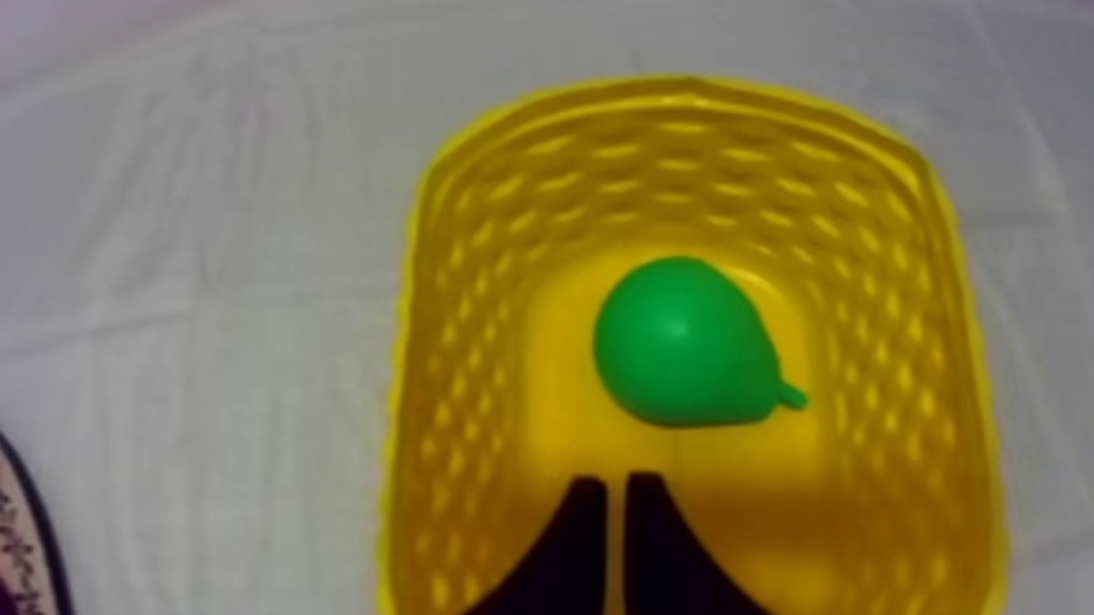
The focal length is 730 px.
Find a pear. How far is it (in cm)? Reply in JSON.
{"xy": [683, 341], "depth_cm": 24.9}
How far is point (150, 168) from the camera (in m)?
0.334
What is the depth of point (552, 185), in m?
0.273
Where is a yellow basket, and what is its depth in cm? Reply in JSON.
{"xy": [416, 356], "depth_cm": 20.6}
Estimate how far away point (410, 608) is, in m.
0.181
